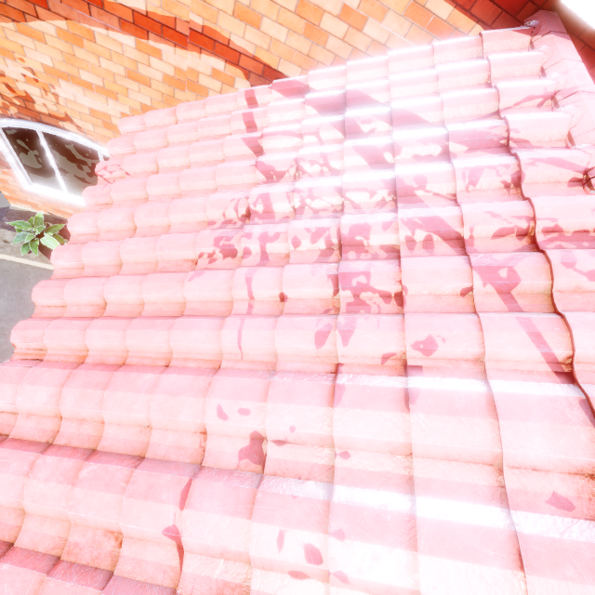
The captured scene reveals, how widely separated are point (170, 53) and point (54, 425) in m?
3.56

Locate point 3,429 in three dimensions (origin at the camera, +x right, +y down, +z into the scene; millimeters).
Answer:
(-2183, 983, 2207)

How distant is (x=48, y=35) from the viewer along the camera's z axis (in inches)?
118

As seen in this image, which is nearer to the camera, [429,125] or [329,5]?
[429,125]

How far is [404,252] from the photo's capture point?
1938mm

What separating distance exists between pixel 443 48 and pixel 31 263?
280 inches

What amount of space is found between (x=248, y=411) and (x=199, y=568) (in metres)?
0.77

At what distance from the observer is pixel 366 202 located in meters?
2.20

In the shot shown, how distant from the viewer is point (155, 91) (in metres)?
3.42

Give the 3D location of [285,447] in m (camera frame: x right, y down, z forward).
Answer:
(-0.06, 0.82, 1.63)

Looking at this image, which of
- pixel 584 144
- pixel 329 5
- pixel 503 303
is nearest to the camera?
pixel 503 303

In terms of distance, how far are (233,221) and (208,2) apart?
6.62 ft

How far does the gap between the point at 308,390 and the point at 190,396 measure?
75cm

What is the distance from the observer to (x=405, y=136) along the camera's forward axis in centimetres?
226

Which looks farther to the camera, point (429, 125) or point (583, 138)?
point (429, 125)

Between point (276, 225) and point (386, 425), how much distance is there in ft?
5.05

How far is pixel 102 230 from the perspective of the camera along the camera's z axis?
9.41 ft

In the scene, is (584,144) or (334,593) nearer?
(334,593)

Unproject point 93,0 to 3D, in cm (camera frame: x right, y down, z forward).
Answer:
(-186, -271, 271)

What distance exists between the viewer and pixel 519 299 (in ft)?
5.44

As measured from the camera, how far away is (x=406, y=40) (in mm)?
2771

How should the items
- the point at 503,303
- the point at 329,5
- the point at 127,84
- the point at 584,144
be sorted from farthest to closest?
the point at 127,84 > the point at 329,5 > the point at 584,144 > the point at 503,303

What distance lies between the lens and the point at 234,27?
280 cm
